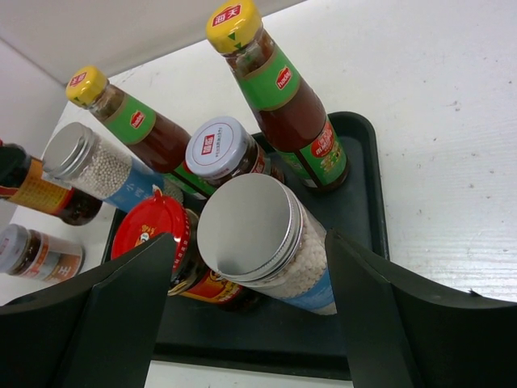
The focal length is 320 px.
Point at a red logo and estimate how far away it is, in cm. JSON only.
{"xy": [284, 77], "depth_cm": 20.6}
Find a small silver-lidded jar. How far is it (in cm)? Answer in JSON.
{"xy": [259, 238], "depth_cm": 15.5}
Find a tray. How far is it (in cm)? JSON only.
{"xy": [277, 337], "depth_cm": 27.9}
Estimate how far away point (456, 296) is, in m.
0.070
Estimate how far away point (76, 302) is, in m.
0.071
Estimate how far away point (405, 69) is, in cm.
33.5
